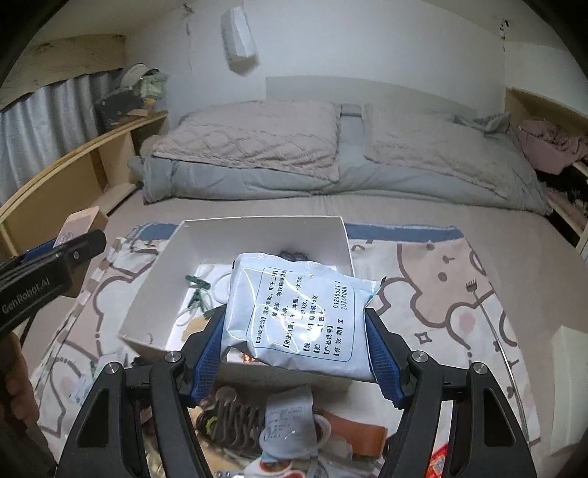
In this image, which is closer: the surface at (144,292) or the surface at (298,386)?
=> surface at (298,386)
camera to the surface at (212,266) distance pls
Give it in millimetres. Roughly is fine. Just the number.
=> 470
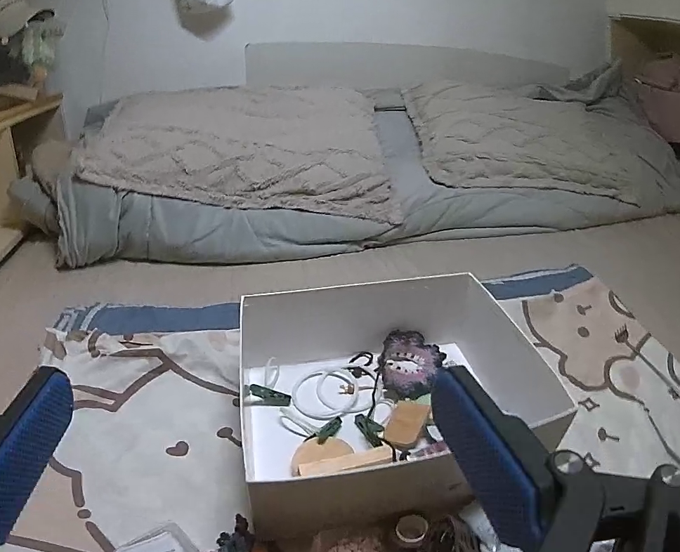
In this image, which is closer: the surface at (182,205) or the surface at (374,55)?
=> surface at (182,205)
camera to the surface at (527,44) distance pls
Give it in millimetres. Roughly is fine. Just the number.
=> 1245
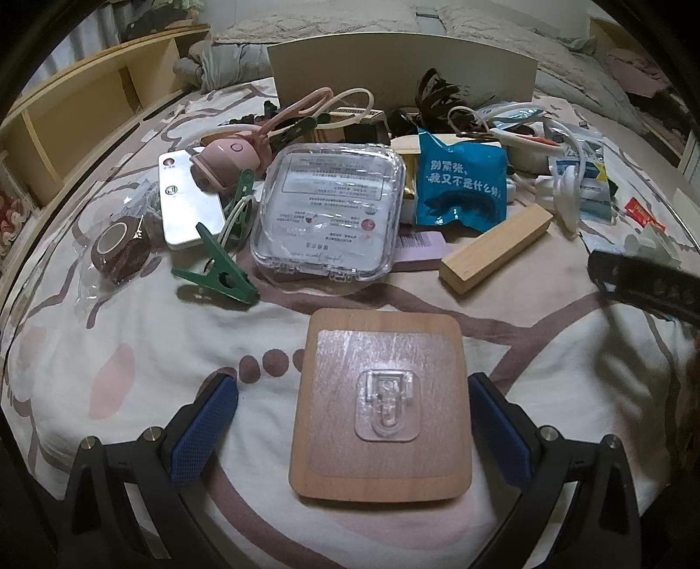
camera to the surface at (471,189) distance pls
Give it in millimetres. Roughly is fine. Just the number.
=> 135
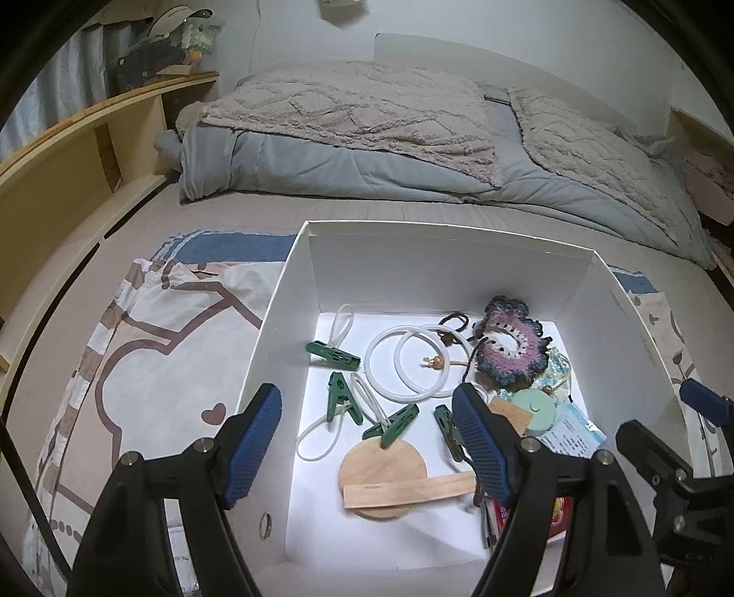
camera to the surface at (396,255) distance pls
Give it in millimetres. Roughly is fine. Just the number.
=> 255
